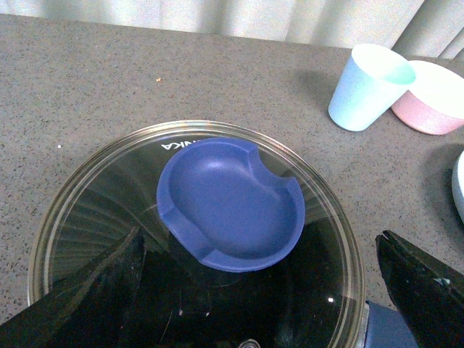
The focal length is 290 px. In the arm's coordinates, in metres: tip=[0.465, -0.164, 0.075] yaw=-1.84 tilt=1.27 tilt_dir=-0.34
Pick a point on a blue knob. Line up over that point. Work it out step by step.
Blue knob: at (230, 205)
Going straight down, the gripper lands at: (249, 251)
Offset right in the image ~ -0.008 m
Offset up in the image ~ 0.021 m
Image right, in the arm's axes = (cos(yaw), sin(yaw)) = (cos(-1.84), sin(-1.84)) = (-0.266, -0.964)
Image up, in the arm's axes = (-sin(yaw), cos(yaw)) = (0.964, -0.266)
Move = offset right * image right + offset up * image up = -0.008 * (-0.266, -0.964) + 0.021 * (0.964, -0.266) = (0.022, 0.002) m
Goal = tip + move = (0.465, -0.164) + (0.022, 0.002) = (0.487, -0.162) m
Distance to move = sqrt(0.022**2 + 0.002**2) = 0.022 m
Lined up to begin with (within 0.02 m)? 0.022 >= 0.02, so no
